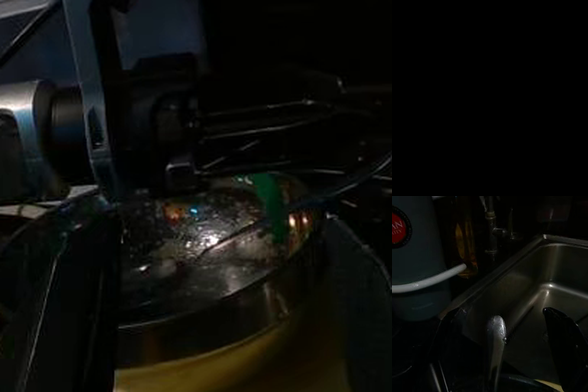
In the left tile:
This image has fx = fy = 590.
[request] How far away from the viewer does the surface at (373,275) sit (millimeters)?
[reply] 89mm
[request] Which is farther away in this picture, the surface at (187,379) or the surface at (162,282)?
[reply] the surface at (162,282)
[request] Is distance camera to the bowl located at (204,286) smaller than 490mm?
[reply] yes
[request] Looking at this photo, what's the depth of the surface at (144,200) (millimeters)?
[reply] 254mm
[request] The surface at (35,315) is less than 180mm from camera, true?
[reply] yes
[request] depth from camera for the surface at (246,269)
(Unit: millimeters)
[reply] 300mm
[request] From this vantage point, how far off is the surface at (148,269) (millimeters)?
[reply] 327mm
